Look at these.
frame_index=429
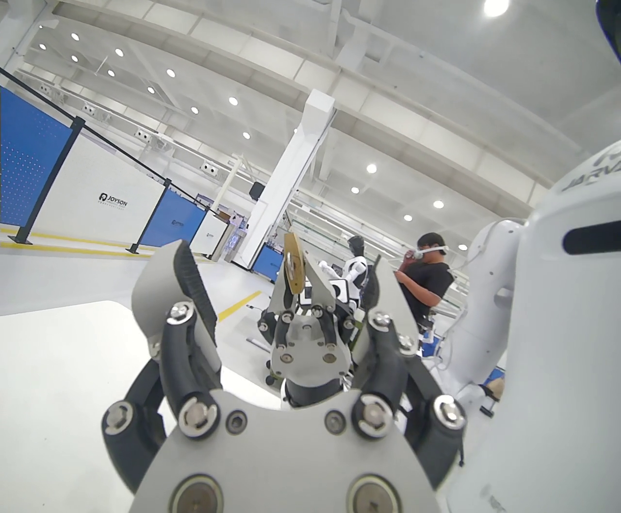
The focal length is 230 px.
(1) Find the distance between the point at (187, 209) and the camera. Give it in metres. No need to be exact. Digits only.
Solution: 3.9
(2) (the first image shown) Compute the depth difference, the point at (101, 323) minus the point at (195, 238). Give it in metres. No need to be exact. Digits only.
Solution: -4.0
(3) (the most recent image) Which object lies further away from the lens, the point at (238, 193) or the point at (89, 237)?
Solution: point at (238, 193)
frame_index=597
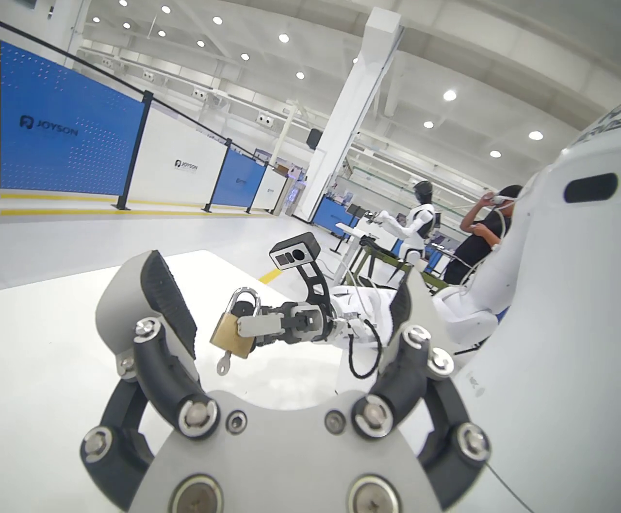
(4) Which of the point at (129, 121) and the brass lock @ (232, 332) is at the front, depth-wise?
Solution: brass lock @ (232, 332)
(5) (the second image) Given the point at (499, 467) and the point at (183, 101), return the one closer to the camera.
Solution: point at (499, 467)
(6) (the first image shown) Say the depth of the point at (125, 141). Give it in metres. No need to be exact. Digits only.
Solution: 5.8
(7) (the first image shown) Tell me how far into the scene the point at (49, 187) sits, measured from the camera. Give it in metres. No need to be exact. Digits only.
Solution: 1.8
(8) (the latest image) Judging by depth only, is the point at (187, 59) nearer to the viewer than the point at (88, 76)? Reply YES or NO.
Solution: NO.
